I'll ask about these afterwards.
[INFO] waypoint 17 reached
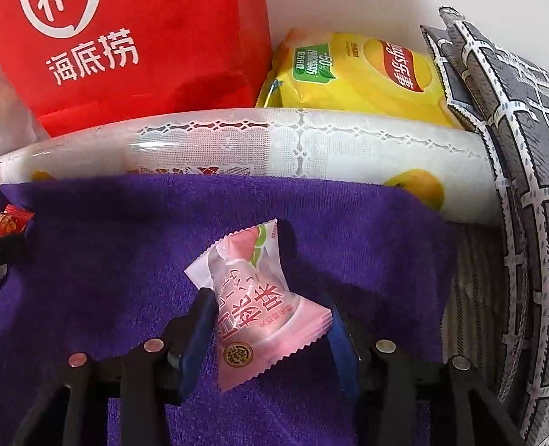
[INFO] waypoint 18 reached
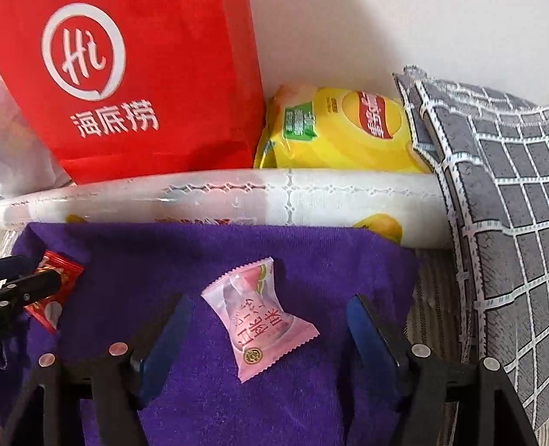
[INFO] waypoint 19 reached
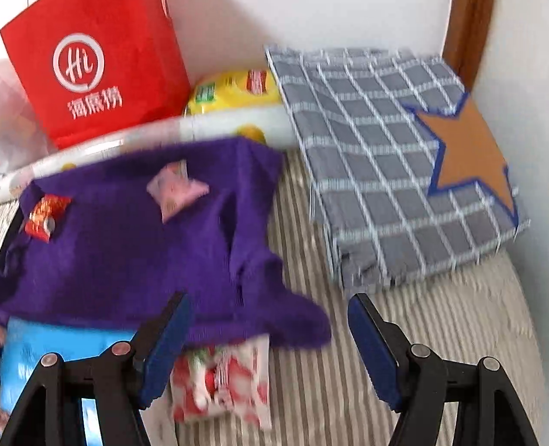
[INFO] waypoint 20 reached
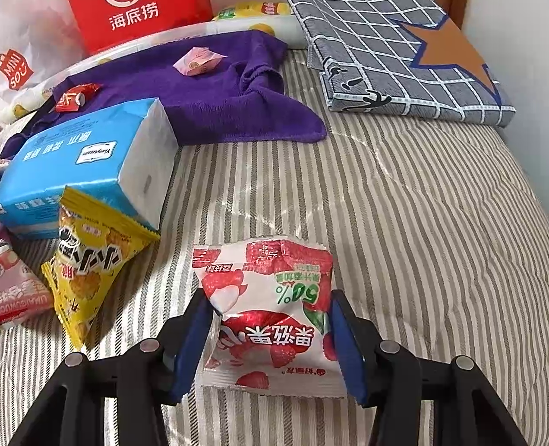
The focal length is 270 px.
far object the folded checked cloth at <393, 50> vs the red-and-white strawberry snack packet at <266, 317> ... The folded checked cloth.
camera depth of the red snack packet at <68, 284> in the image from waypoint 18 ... 17.5 cm.
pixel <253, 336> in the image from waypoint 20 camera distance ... 9.7 cm.
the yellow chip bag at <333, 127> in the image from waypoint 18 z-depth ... 21.3 cm.
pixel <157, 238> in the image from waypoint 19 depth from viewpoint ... 23.8 cm.
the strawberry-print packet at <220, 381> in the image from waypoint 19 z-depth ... 14.8 cm.
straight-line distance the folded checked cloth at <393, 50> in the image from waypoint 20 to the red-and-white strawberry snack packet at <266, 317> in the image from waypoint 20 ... 32.5 cm.
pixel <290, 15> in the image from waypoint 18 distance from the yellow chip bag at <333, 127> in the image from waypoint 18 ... 12.1 cm.
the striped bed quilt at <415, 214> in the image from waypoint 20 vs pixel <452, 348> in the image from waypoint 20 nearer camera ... Pixel <452, 348> in the image from waypoint 20.
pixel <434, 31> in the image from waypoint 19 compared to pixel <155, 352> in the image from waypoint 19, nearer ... Pixel <155, 352> in the image from waypoint 19.
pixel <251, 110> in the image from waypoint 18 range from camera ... 19.2 cm.
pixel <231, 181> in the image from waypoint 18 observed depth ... 17.4 cm.
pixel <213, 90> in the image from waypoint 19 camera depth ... 32.5 cm.
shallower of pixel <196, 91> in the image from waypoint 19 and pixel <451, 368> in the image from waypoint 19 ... Pixel <451, 368> in the image from waypoint 19.
